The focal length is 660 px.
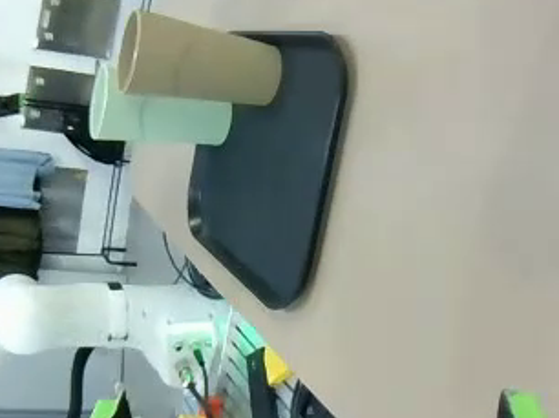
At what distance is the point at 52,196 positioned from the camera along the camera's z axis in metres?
4.321

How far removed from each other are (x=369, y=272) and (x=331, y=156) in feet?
0.372

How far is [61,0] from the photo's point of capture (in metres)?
4.029

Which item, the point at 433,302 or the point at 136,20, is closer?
the point at 433,302

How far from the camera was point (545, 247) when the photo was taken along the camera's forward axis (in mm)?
356

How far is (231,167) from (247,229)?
0.094 metres

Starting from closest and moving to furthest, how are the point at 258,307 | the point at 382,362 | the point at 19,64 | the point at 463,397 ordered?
the point at 463,397
the point at 382,362
the point at 258,307
the point at 19,64

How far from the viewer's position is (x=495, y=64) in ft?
1.325

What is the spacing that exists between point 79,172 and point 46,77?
690mm

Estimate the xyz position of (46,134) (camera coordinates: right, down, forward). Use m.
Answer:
(-1.549, -0.502, 4.202)

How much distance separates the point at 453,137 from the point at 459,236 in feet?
0.222

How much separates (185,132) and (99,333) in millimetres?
453

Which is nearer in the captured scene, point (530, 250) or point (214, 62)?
point (530, 250)

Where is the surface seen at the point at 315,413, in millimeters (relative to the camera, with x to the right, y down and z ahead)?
(44, 258, 807)

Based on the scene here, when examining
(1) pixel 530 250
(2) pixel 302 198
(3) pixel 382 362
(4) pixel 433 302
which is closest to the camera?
(1) pixel 530 250

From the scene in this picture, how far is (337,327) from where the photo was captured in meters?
0.545

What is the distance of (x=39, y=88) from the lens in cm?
408.5

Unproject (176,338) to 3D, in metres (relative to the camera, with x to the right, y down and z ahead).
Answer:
(-0.177, 0.220, 1.104)

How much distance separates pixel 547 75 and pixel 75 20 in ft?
13.760

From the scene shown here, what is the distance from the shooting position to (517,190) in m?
0.380

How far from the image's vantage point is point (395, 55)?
50.5 centimetres

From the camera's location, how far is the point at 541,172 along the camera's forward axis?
0.363m

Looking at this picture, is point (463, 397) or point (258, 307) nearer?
point (463, 397)
